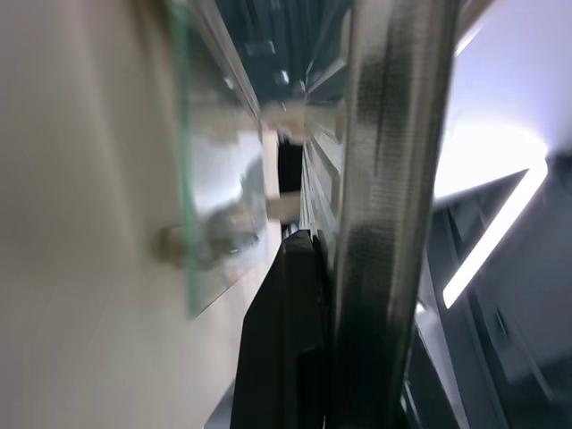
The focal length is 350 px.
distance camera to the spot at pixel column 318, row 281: 7 centimetres.
